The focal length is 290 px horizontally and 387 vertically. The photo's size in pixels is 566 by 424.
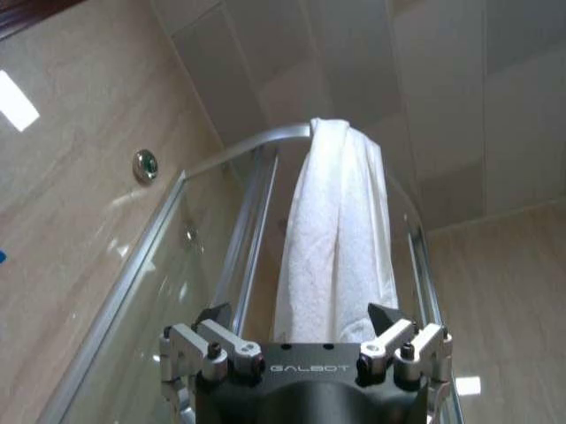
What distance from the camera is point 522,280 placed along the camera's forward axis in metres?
1.214

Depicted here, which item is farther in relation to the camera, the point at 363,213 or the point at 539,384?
the point at 539,384

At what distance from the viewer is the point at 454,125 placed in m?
1.249

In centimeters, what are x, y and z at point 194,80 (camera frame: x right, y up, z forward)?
(-42.6, 47.3, 133.3)

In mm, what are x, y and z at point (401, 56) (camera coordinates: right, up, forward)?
(462, 477, 1143)

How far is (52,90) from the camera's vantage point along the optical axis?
2.575 ft

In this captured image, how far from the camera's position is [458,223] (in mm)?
1497

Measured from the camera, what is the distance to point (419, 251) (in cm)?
102.2

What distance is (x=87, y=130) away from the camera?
2.798 ft

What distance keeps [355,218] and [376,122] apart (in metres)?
0.782

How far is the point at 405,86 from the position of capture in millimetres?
1198

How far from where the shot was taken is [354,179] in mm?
729

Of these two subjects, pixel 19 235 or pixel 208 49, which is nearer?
pixel 19 235

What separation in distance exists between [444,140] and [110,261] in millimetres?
1355

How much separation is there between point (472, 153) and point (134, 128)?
55.50 inches

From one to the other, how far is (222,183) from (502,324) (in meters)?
1.196

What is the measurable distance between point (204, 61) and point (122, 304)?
0.851 m

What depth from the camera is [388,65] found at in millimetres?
1168

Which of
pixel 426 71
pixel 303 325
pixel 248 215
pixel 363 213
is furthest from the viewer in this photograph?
pixel 426 71

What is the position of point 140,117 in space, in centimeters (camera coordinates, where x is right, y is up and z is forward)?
(-53.4, 27.4, 105.1)

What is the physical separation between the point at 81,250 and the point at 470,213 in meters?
1.641

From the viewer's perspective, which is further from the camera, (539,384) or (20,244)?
(539,384)

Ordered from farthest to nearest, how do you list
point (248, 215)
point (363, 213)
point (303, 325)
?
point (248, 215) > point (363, 213) > point (303, 325)
